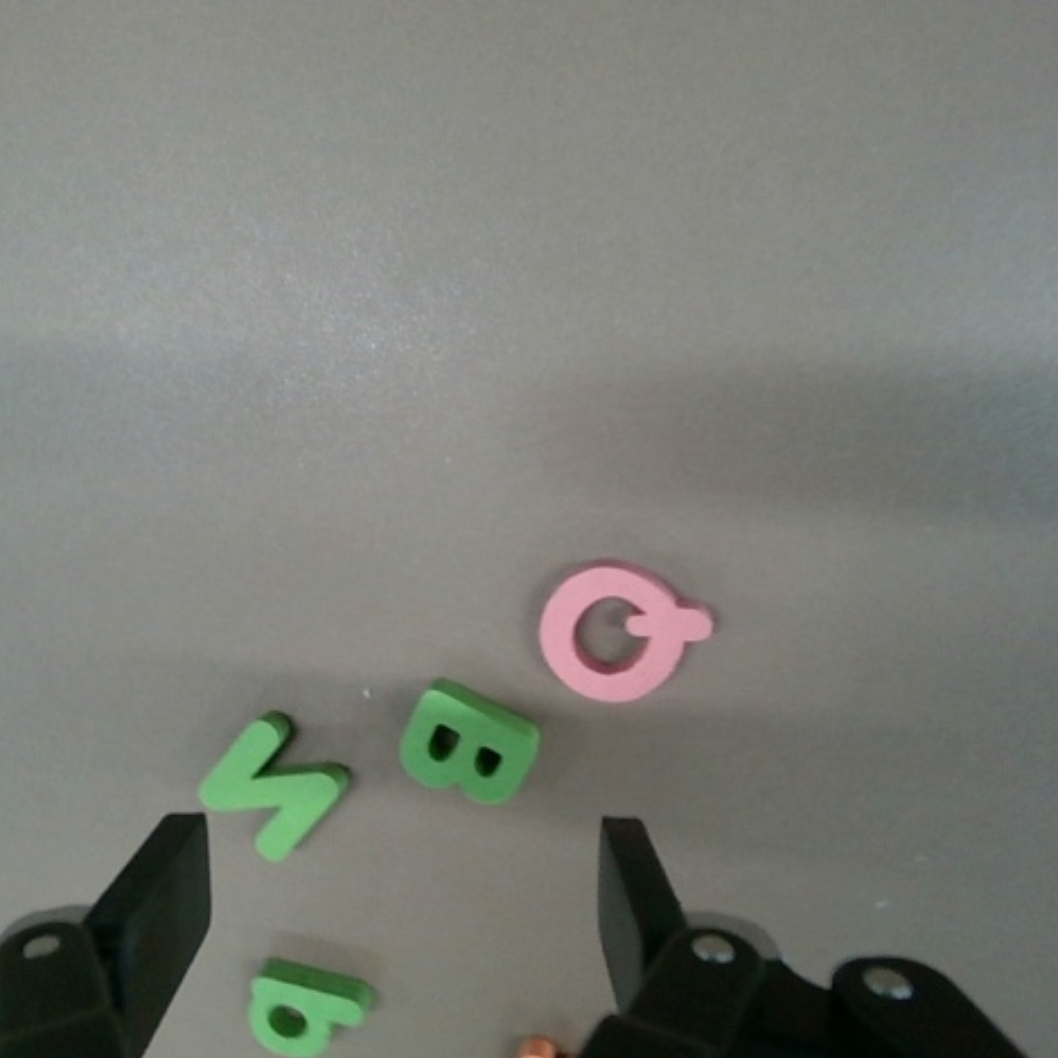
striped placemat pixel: no striped placemat in view
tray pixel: no tray in this image
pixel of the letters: (468, 745)
